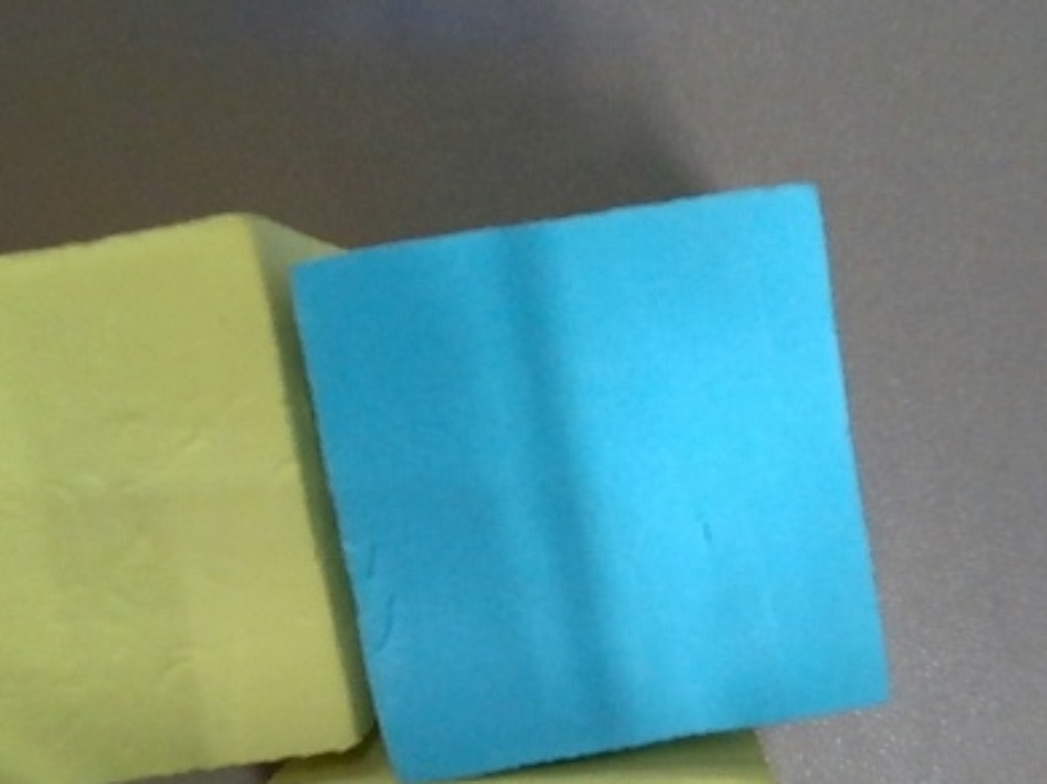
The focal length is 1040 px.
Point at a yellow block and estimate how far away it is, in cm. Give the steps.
Location: (46, 457)
Edge pixels: (33, 252), (115, 780)
Apparent size = sqrt((115 - 33)**2 + (780 - 252)**2) = 534 px
Actual size ~ 6.0 cm
Distance = focal length * actual size / apparent size = 1040 * 6.0 / 534 = 11.7 cm
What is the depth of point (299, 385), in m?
0.119
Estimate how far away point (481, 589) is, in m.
0.120
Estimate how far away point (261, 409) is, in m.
0.116
